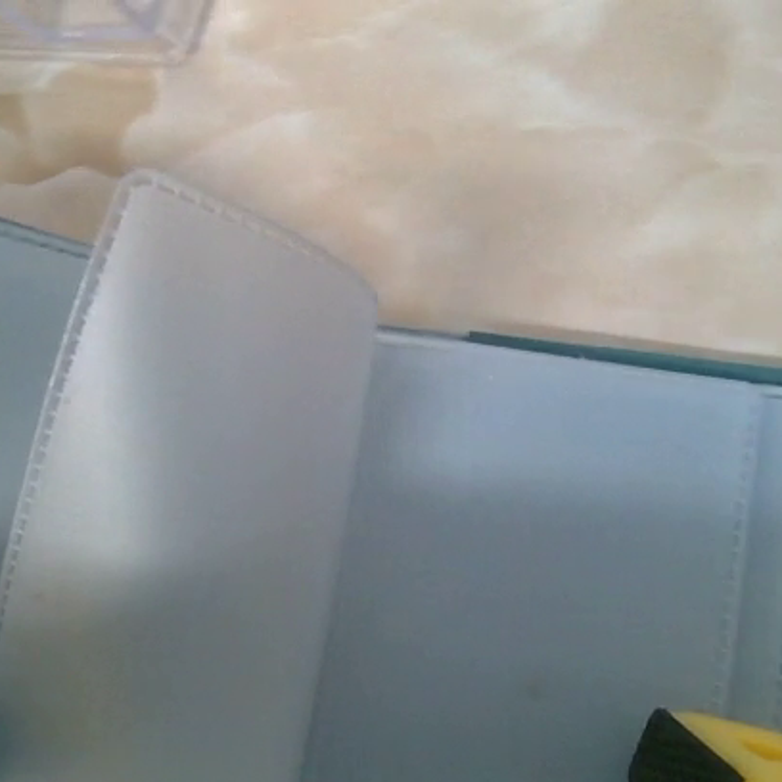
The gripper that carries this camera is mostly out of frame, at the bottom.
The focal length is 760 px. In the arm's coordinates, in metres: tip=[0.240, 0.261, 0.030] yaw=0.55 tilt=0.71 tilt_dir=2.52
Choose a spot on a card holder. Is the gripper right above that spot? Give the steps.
Card holder: at (554, 537)
Spot straight below the gripper: (320, 736)
Error right in the picture ≈ 0.033 m
Error up in the picture ≈ 0.028 m
Picture right, in the arm's axes = (cos(yaw), sin(yaw)) = (cos(0.55), sin(0.55)) = (0.853, 0.523)
Picture up, in the arm's axes = (-sin(yaw), cos(yaw)) = (-0.523, 0.853)
Move = error right * picture right + error up * picture up = 0.033 * (0.853, 0.523) + 0.028 * (-0.523, 0.853) = (0.014, 0.041) m
Target = tip + move = (0.240, 0.261) + (0.014, 0.041) = (0.254, 0.302) m
Length of the move = sqrt(0.014^2 + 0.041^2) = 0.043 m
Lined up (within 0.02 m)? 0.043 >= 0.02, so no
